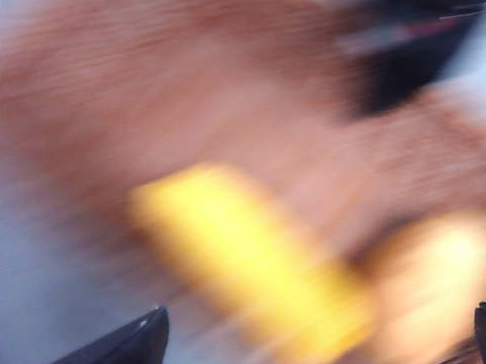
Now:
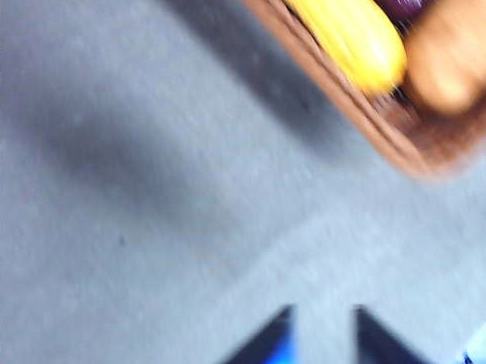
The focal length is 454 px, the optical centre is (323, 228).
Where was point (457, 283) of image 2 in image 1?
out of view
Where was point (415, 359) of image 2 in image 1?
on the gripper
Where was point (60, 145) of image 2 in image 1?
out of view
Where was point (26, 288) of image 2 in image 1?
out of view
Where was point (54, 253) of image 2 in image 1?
out of view
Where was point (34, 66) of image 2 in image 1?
out of view
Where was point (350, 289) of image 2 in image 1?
out of view
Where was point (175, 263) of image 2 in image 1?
out of view
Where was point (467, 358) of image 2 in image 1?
out of view
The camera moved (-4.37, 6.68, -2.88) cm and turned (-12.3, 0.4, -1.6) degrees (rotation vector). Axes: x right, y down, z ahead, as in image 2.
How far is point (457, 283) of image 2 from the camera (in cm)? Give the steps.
In image 1: out of view, so can't triangulate
Depth ≈ 40.3 cm
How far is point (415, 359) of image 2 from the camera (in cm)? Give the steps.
In image 1: it moves with the camera, so can't triangulate
Depth ≈ 9.5 cm
